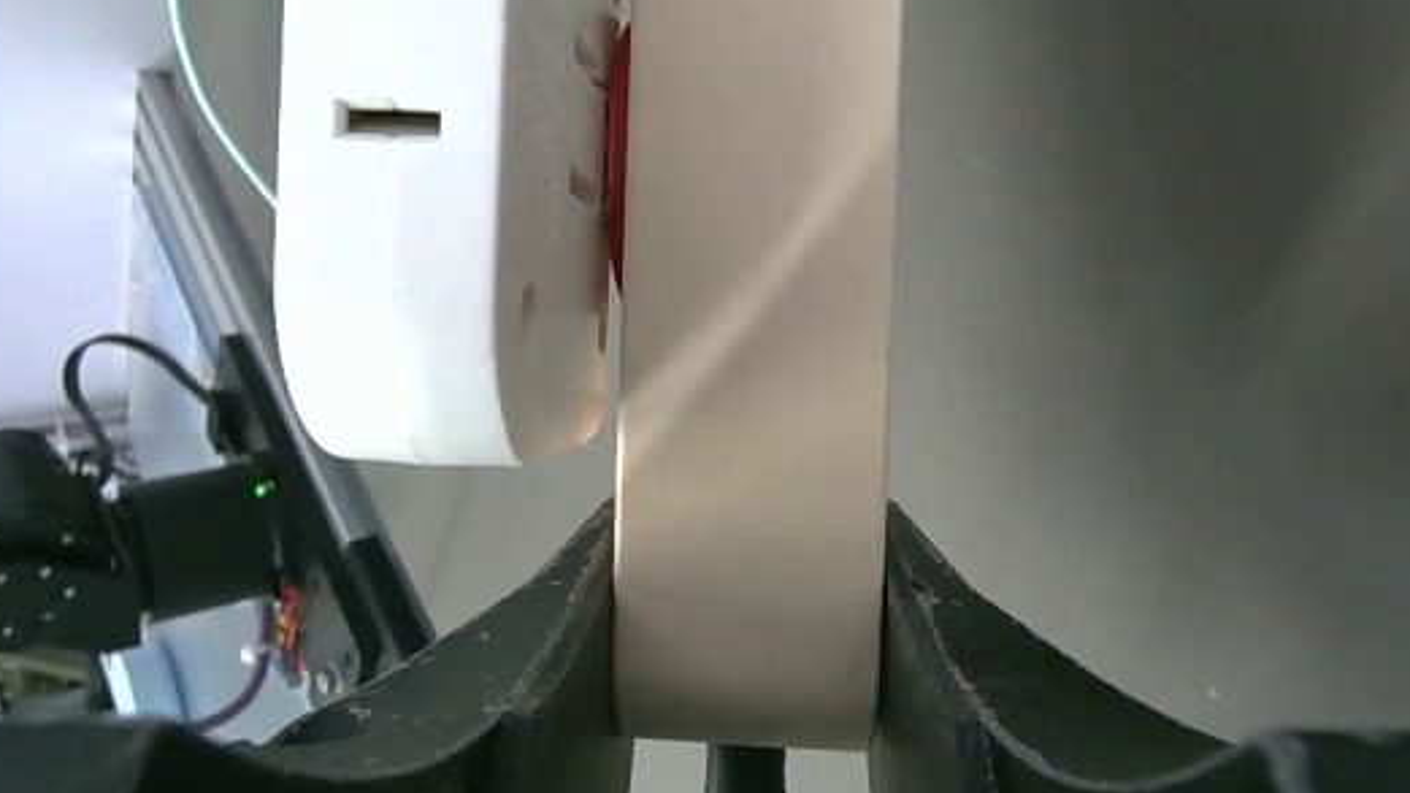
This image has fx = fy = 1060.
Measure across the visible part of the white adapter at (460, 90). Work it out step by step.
Actual span ≈ 3.1 cm
Opposite edges: (283, 84), (602, 95)
Span in the image = √((602 - 283)² + (95 - 84)²) = 319 px
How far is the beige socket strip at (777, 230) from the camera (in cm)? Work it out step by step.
Actual span ≈ 2.7 cm
Opposite edges: (627, 225), (895, 234)
Span in the image = √((895 - 627)² + (234 - 225)²) = 268 px
Depth = focal length · actual span / span in the image = 1060 · 2.7 / 268 = 10.7 cm
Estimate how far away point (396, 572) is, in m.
0.439
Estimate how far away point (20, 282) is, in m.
0.671
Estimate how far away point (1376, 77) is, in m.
0.126
